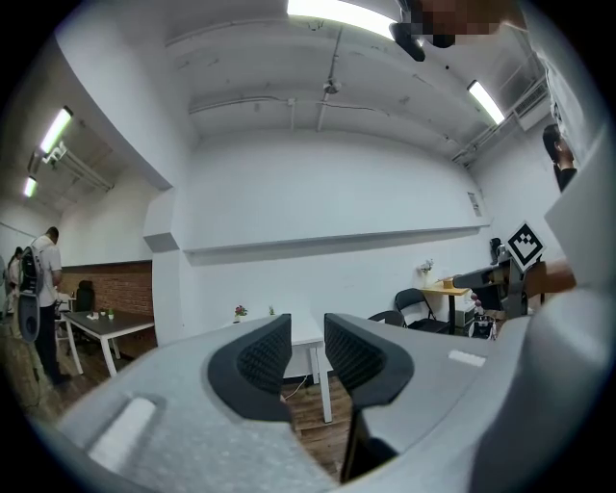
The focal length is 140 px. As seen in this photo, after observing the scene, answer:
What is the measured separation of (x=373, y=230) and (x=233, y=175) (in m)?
1.73

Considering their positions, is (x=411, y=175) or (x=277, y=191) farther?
(x=411, y=175)

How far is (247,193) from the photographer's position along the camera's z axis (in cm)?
146.4

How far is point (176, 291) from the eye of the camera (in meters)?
1.11

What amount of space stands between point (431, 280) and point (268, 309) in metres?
2.05

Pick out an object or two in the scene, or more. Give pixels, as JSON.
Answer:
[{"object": "person", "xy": [46, 289]}]

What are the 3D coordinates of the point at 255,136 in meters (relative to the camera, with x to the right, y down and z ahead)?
(-0.731, -1.497, 1.686)

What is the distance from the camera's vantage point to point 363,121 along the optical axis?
1750 mm

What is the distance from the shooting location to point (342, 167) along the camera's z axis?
1.70 meters

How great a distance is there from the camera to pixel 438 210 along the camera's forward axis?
1785 mm

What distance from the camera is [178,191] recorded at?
1.22m

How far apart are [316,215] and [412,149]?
2.44 metres

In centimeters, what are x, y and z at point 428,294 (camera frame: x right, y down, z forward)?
(152.5, 64.2, 146.7)

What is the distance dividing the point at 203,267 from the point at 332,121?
8.434ft

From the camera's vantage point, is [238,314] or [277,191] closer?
[238,314]

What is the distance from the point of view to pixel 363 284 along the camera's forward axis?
5.060ft

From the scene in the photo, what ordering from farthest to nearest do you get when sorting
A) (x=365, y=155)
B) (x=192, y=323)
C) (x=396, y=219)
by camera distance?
(x=365, y=155) > (x=396, y=219) > (x=192, y=323)

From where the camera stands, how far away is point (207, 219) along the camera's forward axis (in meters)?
1.34
